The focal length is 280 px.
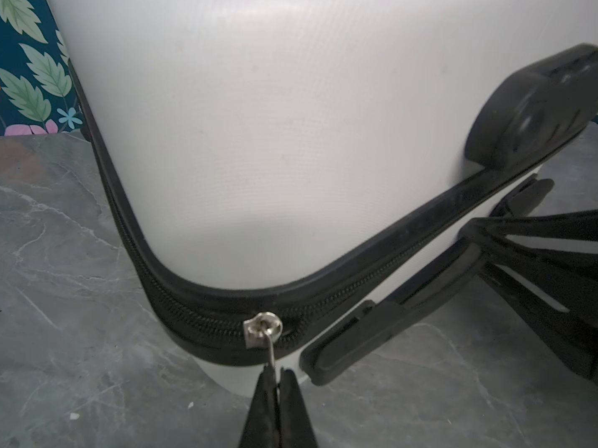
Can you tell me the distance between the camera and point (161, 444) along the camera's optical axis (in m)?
0.159

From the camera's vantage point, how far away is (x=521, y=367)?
0.212 metres

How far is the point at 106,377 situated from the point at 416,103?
230mm

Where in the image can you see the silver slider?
(262, 325)

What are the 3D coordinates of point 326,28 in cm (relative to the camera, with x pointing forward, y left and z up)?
(6.1, -0.6, 3.9)

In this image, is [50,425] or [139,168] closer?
[139,168]

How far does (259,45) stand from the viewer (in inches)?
2.27

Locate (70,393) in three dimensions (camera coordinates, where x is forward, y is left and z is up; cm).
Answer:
(17.2, 14.8, -10.3)

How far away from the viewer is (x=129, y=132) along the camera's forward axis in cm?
6.6

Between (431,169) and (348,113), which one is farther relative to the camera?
(431,169)

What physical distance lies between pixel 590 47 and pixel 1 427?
0.345 m

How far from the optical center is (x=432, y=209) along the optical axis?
11.5 centimetres

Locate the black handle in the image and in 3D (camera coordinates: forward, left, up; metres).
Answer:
[387,315], at (0.139, -0.043, -0.042)

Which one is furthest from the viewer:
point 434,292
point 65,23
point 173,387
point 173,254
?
point 173,387

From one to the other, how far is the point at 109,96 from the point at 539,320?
198 mm

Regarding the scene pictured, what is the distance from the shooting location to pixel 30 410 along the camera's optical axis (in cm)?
16.3

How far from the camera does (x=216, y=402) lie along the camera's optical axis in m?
0.177

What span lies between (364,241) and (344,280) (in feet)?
0.049

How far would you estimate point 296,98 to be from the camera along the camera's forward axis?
65mm
